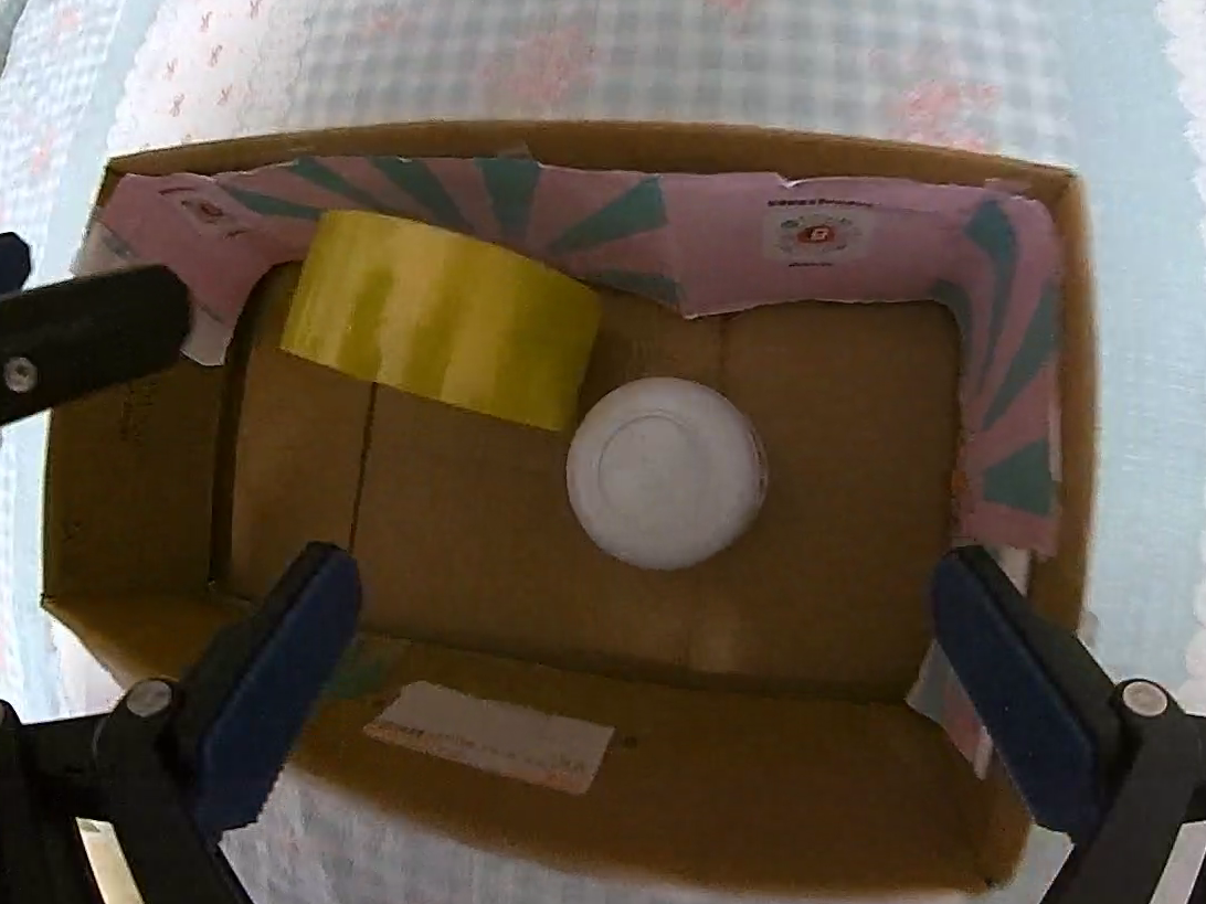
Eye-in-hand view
(1) If you sort the yellow tape roll and the white lid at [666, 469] by x ascending, which is at index 0, the white lid or the yellow tape roll?
Solution: the yellow tape roll
(2) Which sits closer to the frame's left border: the white lid or the yellow tape roll?
Solution: the yellow tape roll
